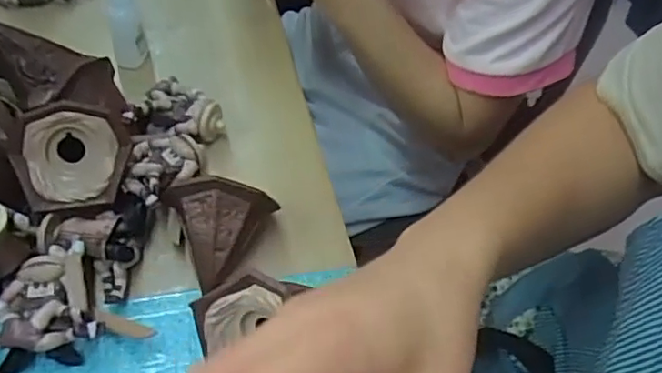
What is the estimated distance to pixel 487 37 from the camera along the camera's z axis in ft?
1.508

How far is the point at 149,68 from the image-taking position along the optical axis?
49.1 centimetres

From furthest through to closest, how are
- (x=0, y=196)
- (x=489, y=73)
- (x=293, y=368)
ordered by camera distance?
(x=489, y=73) > (x=0, y=196) > (x=293, y=368)

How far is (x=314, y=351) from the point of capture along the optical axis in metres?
0.217

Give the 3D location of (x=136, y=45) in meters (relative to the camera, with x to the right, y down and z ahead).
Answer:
(-0.153, -0.111, 0.474)

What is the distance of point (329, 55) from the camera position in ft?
2.333

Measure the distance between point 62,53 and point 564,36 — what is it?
369mm

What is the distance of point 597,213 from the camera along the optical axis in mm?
359

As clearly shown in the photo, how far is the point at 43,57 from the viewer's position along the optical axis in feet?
1.368

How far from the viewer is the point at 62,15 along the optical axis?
53.5 centimetres

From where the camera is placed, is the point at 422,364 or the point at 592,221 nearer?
the point at 422,364

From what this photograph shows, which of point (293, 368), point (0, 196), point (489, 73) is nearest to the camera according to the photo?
point (293, 368)

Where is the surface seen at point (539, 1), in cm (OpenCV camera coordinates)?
(14.9, -13.2, 43.0)

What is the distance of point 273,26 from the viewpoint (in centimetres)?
58.1

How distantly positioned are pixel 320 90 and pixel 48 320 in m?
0.464

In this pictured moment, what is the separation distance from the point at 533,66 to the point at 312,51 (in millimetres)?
336

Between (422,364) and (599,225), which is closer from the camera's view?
(422,364)

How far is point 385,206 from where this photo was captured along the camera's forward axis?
690mm

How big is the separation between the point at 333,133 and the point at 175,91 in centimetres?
24.4

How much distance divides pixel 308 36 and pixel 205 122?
370mm

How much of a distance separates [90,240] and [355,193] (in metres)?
0.367

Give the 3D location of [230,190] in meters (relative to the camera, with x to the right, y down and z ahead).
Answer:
(-0.057, 0.002, 0.340)
